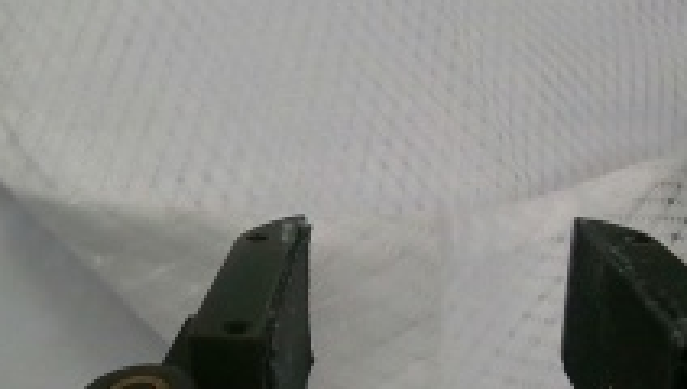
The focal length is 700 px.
**Checking: how far is the point at [260, 222] from the point at [63, 228]?
[A] 8.6 centimetres [B] 4.2 centimetres**
[B]

**How far away does the point at [63, 228] sit from the point where this was shot?
[A] 14.9 centimetres [B] 7.0 centimetres**
[A]

**Tell me how far into the scene the point at [147, 163] sits, measured from the camera.
[A] 9.2 centimetres [B] 17.0 centimetres [C] 31.5 centimetres**
[B]

